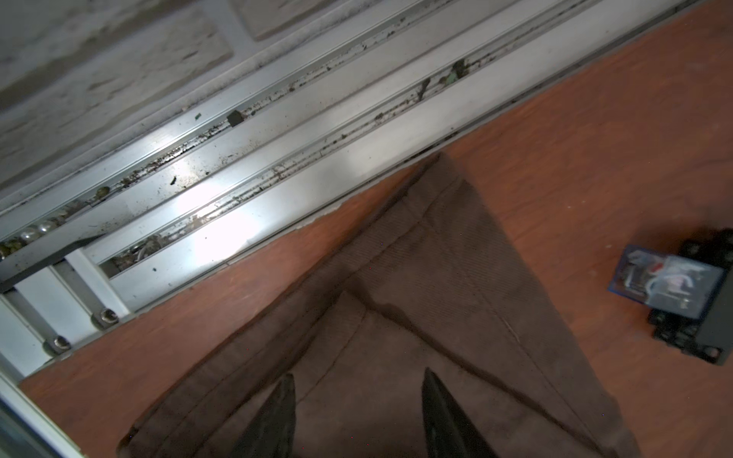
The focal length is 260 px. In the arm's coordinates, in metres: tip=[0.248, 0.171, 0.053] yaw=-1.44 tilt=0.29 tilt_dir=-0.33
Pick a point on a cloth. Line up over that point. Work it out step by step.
Cloth: at (428, 294)
Where the gripper would land: (352, 320)
Gap right in the picture ≈ 0.042 m
Gap up in the picture ≈ 0.011 m
Picture right, in the arm's axes = (cos(yaw), sin(yaw)) = (cos(-1.44), sin(-1.44)) = (0.130, -0.991)
Picture up, in the arm's axes = (-sin(yaw), cos(yaw)) = (0.991, 0.130)
Move = gap right × picture right + gap up × picture up = 0.042 × (0.130, -0.991) + 0.011 × (0.991, 0.130) = (0.016, -0.040) m
Goal = tip + move = (0.248, 0.171) + (0.016, -0.040) = (0.264, 0.131) m
Distance to move = √(0.016² + (-0.040)²) = 0.043 m
Lined up already (within 0.02 m)? 0.043 ≥ 0.02, so no
